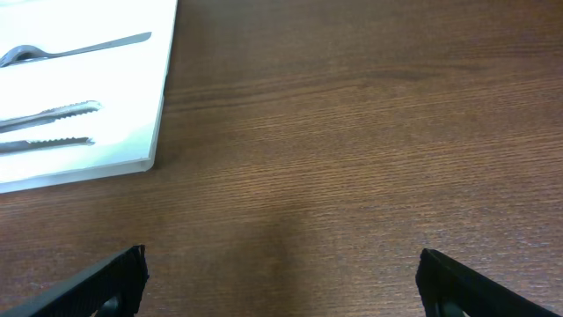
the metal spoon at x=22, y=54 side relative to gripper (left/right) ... left
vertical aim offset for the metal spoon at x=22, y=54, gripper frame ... up by 4.2 centimeters
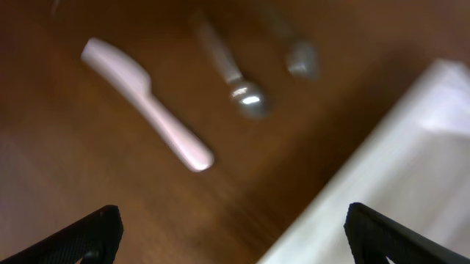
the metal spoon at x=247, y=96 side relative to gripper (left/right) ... right
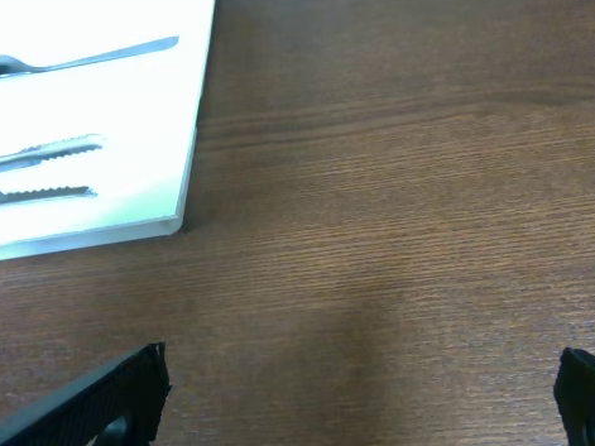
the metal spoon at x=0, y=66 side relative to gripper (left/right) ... left
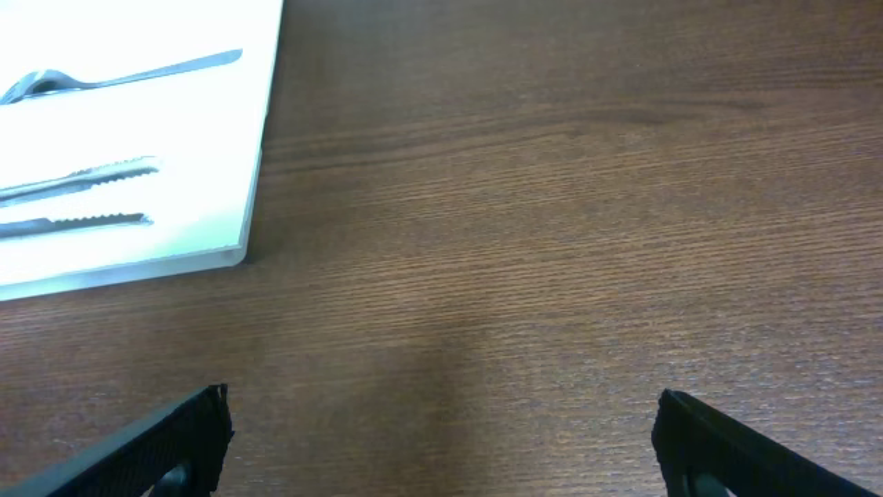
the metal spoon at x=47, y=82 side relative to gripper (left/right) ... left
